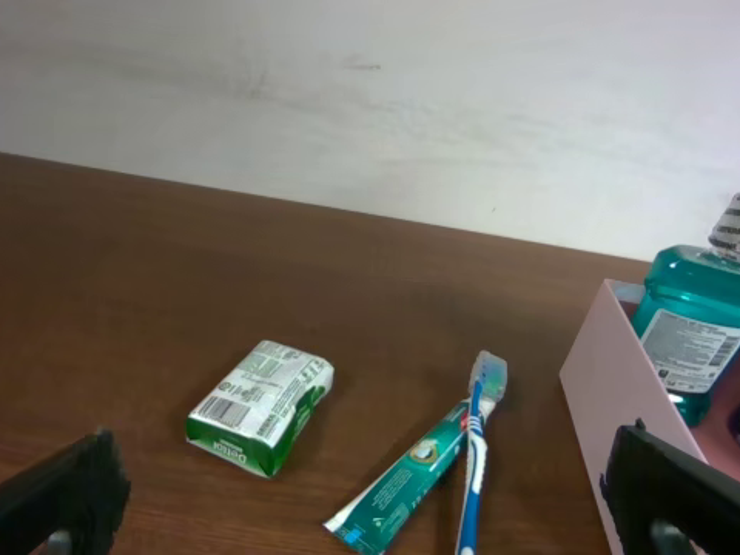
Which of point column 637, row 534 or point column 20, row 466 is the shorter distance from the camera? Of point column 637, row 534 and point column 20, row 466, the lower depth value goes to point column 637, row 534.
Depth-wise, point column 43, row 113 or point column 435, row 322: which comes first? Of point column 43, row 113 and point column 435, row 322, the lower depth value goes to point column 435, row 322.
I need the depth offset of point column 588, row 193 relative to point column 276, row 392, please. From the camera, point column 588, row 193 is more distant than point column 276, row 392 by 30.7 centimeters.
